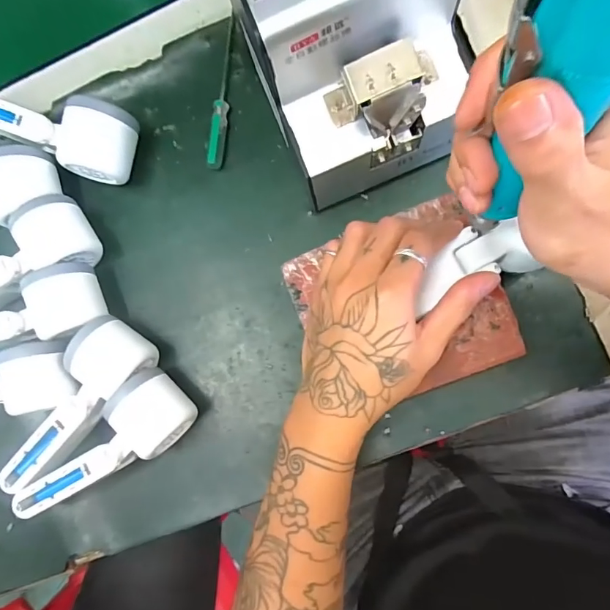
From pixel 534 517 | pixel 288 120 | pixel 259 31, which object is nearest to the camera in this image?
pixel 259 31

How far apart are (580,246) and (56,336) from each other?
365 mm

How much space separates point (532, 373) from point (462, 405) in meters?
0.063

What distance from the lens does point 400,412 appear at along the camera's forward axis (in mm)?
366

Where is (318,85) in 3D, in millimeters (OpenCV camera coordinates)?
(9, -152, 324)

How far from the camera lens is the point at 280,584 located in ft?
0.944

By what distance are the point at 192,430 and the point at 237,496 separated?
0.070m

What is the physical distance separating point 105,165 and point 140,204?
4.5cm

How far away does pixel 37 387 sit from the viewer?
35.2 cm

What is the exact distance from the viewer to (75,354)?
34.4cm

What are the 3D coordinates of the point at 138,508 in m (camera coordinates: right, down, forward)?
(-0.147, 0.180, 0.377)

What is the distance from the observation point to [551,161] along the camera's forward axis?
6.63 inches

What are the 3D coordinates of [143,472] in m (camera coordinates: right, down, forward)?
(-0.143, 0.149, 0.381)

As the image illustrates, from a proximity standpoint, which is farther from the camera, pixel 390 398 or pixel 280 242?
pixel 280 242

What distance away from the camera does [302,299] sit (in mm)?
346

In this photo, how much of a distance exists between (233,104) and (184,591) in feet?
1.652

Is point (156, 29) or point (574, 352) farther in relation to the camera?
point (156, 29)

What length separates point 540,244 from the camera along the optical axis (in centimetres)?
21.3

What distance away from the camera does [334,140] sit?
314 mm

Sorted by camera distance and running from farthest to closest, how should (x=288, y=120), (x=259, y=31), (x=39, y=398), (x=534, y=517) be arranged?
(x=534, y=517) > (x=39, y=398) > (x=288, y=120) > (x=259, y=31)

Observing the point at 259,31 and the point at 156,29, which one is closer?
the point at 259,31

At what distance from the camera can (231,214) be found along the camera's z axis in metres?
0.398

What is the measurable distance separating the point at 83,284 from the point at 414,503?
0.402 metres
